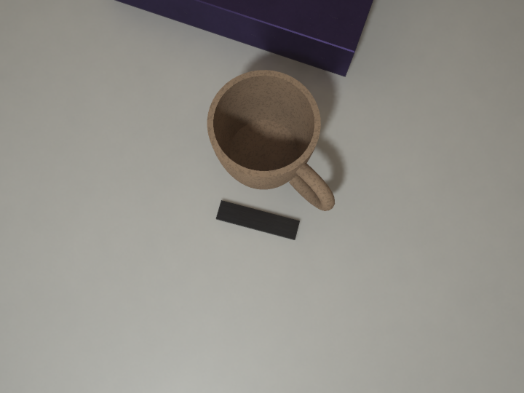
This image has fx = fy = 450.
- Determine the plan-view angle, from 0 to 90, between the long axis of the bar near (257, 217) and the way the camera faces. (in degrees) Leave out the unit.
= 75
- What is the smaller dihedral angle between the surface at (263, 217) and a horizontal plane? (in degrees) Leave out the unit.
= 0
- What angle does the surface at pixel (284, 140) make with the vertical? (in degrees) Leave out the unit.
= 90
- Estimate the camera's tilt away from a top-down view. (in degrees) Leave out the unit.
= 12
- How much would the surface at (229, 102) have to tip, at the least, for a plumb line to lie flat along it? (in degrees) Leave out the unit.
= 3
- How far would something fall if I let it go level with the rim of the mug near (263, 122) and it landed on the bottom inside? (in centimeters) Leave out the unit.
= 6.4
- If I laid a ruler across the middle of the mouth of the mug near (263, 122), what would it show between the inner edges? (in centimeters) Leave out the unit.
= 6.7
